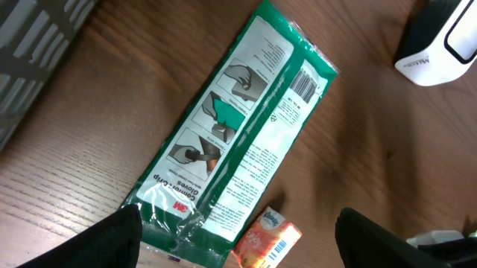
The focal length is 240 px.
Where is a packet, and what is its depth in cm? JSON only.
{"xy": [203, 182], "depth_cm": 26.7}
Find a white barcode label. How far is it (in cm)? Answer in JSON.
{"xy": [303, 85], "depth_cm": 30.7}
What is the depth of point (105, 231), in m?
0.07
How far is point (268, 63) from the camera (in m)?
0.28
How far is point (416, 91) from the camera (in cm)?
41.1
